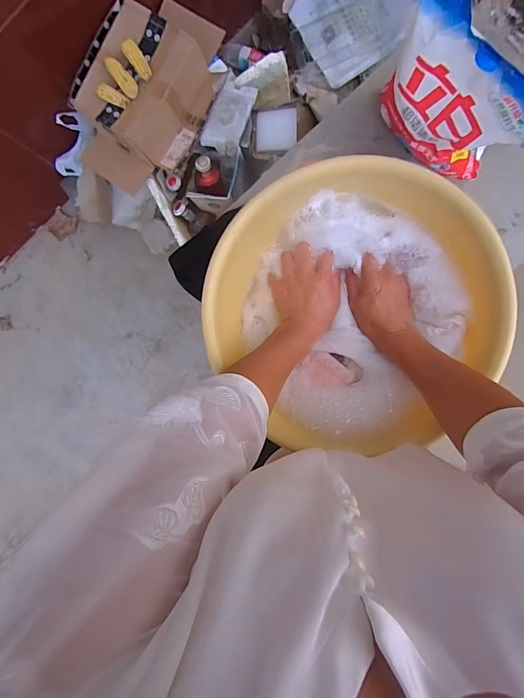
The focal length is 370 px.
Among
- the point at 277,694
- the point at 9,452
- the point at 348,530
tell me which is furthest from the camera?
the point at 9,452

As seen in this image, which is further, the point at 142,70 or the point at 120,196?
the point at 120,196

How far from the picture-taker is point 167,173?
4.120 ft

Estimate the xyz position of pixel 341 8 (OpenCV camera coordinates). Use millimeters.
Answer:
(282, -1204, 1306)

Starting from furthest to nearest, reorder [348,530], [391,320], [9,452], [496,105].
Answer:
[9,452] > [496,105] > [391,320] > [348,530]

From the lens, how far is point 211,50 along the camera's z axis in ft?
3.696

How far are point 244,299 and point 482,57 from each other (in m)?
0.575

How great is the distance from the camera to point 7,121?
1.281m

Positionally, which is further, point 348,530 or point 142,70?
point 142,70

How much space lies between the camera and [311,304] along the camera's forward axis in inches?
20.31

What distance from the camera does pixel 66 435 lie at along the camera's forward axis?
5.315 feet

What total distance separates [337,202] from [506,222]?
2.337 feet

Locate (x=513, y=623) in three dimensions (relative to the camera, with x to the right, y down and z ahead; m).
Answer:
(0.124, 0.136, 0.183)

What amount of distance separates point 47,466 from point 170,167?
1.374m

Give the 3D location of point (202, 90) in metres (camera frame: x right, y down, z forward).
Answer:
(-0.183, -0.794, 1.135)

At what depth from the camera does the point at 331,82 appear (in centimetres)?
136.3

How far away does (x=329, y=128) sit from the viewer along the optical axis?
3.304 ft

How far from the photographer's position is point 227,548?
0.709ft

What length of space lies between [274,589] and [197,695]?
2.25 inches

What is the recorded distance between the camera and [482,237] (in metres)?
0.445

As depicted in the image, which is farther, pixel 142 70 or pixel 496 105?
pixel 142 70

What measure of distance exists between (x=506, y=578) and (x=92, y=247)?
5.530 ft

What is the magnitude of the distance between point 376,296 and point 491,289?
0.451 ft
